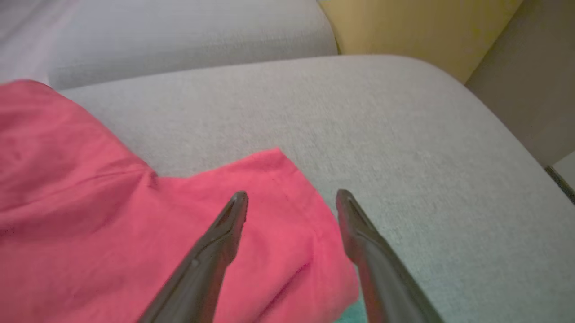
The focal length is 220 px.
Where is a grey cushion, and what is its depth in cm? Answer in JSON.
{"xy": [130, 38], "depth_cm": 37.1}
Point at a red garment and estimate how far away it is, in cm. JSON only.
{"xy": [104, 222], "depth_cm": 13.7}
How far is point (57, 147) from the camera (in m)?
0.148
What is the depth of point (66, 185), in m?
0.138
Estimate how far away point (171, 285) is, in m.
0.062
